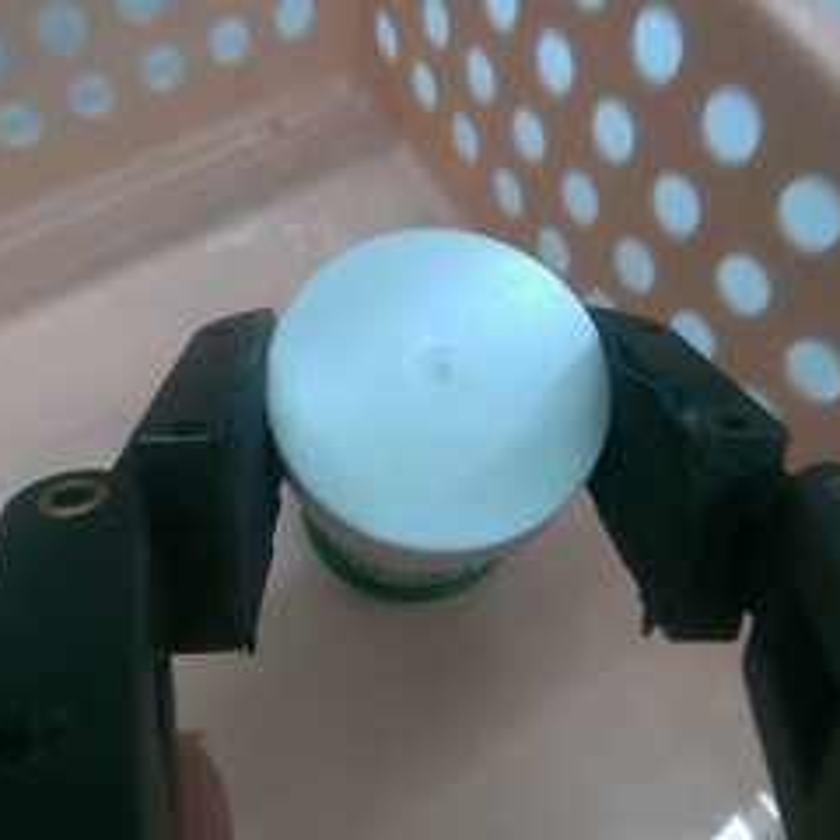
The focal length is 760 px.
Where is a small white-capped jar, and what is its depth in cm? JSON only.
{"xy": [439, 397], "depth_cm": 8.0}
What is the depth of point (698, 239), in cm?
10.9
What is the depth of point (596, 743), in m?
0.132
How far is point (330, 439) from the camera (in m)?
0.079
